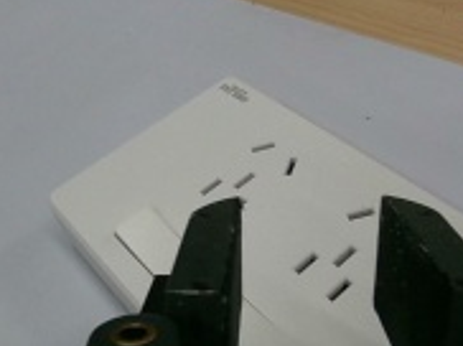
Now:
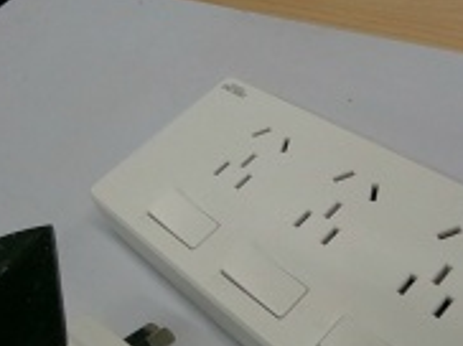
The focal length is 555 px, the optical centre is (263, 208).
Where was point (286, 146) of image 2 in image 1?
[291, 168]
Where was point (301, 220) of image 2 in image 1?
[304, 265]
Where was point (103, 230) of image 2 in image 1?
[61, 243]
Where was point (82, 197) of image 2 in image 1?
[42, 199]
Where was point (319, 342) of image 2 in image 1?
out of view
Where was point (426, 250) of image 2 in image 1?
hidden
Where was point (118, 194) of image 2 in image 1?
[81, 205]
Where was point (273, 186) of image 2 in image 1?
[272, 217]
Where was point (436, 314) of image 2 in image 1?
out of view
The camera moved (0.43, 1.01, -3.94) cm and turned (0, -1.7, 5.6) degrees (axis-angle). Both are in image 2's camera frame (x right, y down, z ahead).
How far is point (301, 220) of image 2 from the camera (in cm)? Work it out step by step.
Match in image 1: (304, 265)
Lens distortion: small
Corrected for the turn = (304, 265) rotated by (0, 1.7, -5.6) degrees = (326, 260)
Disparity in y = 260 - 220 = 40 px
Pixels from centre = 260 - 208 = 52 px
Depth = (focal length × move down - pixels from centre × move ahead) / disparity = (555 × 1.01 - 52 × (-3.94)) / 40 = (560.55 - (-204.88)) / 40 = 765.43 / 40 = 19.1 cm
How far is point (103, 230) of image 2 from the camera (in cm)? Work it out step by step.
Match in image 1: (61, 243)
Lens distortion: small
Corrected for the turn = (61, 243) rotated by (0, 1.7, -5.6) degrees = (84, 261)
Disparity in y = 261 - 230 = 31 px
Pixels from centre = 261 - 208 = 53 px
Depth = (focal length × move down - pixels from centre × move ahead) / disparity = (555 × 1.01 - 53 × (-3.94)) / 31 = (560.55 - (-208.82)) / 31 = 769.37 / 31 = 24.8 cm
